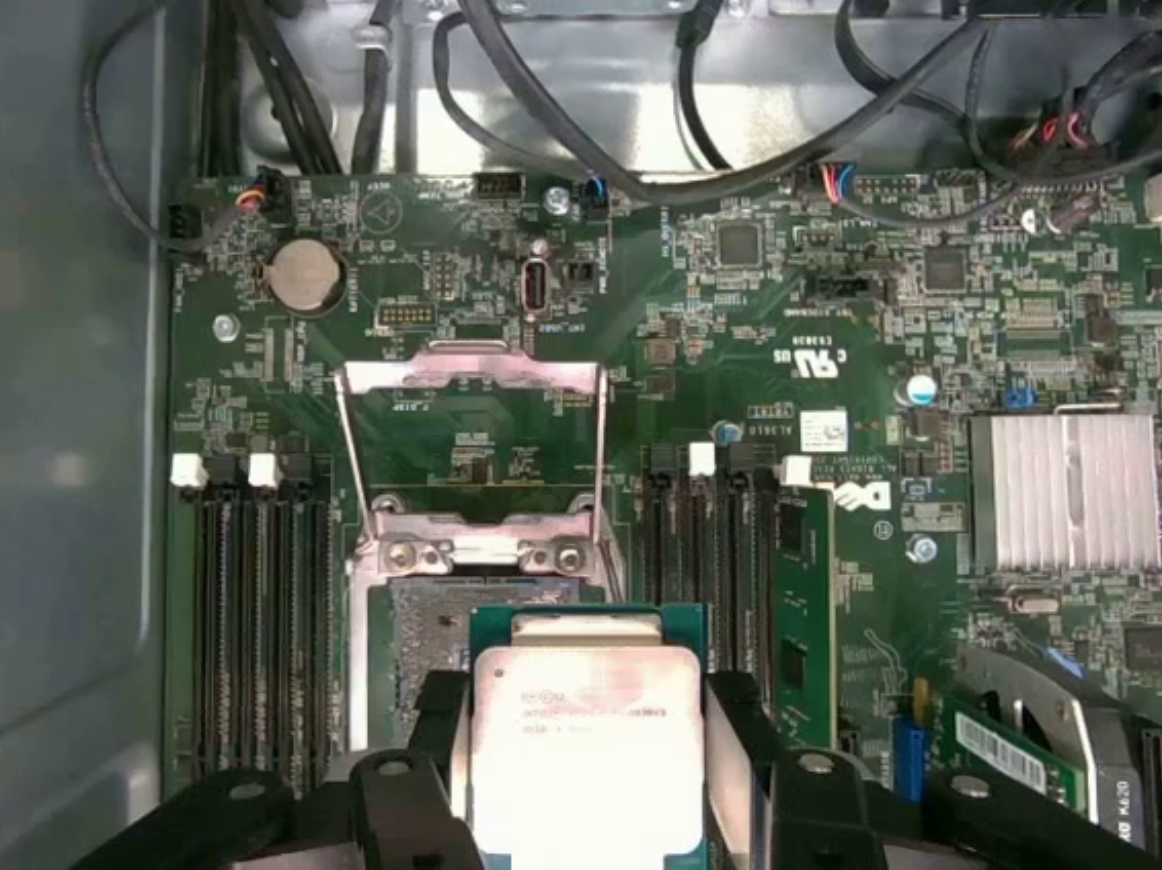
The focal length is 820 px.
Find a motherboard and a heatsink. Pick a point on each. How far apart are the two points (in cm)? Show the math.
Motherboard: at (898, 448), depth ≈ 22.7 cm
Heatsink: at (1066, 499), depth ≈ 21.3 cm
Gap in the image plane ≈ 4.1 cm
Depth gap = 22.7 - 21.3 = 1.4 cm
Distance = sqrt(gap in the image plane^2 + depth gap^2) = sqrt(4.1^2 + 1.4^2) = 4.3 cm
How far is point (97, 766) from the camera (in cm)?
19.8
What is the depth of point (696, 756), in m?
0.15
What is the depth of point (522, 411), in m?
0.23
